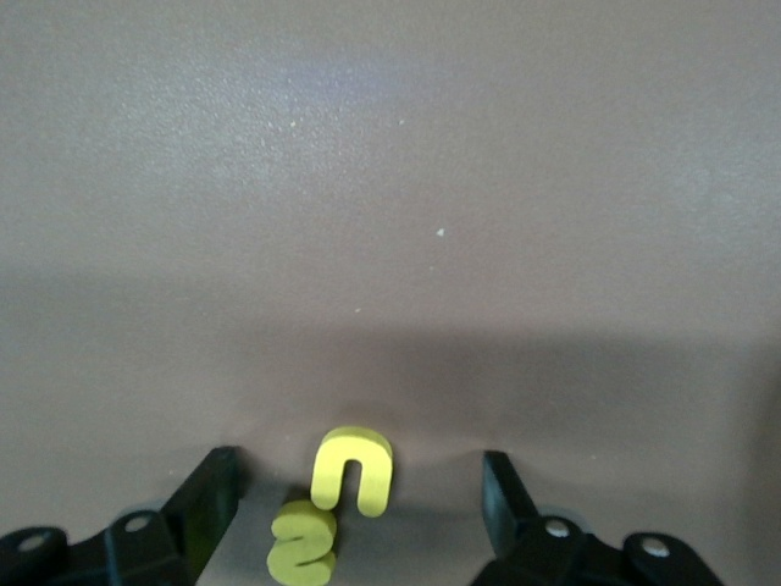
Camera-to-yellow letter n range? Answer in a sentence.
From where the picture was taken, the yellow letter n is about 14.1 centimetres away.
